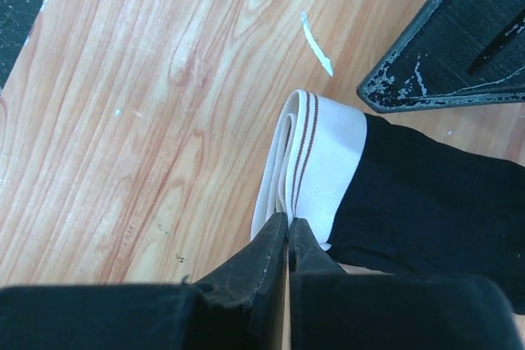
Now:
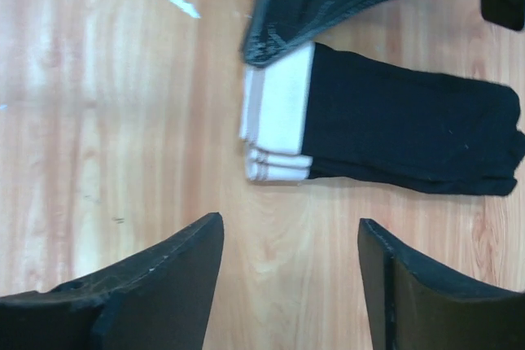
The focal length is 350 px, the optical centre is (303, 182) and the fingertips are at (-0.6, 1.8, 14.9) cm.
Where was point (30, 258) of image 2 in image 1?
[83, 271]
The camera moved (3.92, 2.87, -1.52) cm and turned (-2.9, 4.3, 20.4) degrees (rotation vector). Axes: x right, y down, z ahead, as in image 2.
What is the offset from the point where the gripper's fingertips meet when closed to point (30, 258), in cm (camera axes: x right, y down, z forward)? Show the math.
Same point in image 1: (83, 271)
Lens distortion: small
Corrected for the turn = (83, 271) rotated by (2.9, -4.3, -20.4) degrees = (93, 334)
Disparity in y = 334 − 258 = 76 px
Pixels from centre = 334 − 182 = 152 px
Depth = (focal length × move down − pixels from centre × move ahead) ÷ disparity = (350 × 2.87 − 152 × (-1.52)) ÷ 76 = (1004.5 − (-231.04)) ÷ 76 = 1235.54 ÷ 76 = 16.3 cm
Right of the camera ≈ -12.9 cm
Down from the camera ≈ 3.6 cm
Offset = (right, down, depth) − fingertips = (-12.9, 3.6, 16.3) − (-0.6, 1.8, 14.9) = (-12.3, 1.8, 1.4) cm
Between the fingers? no
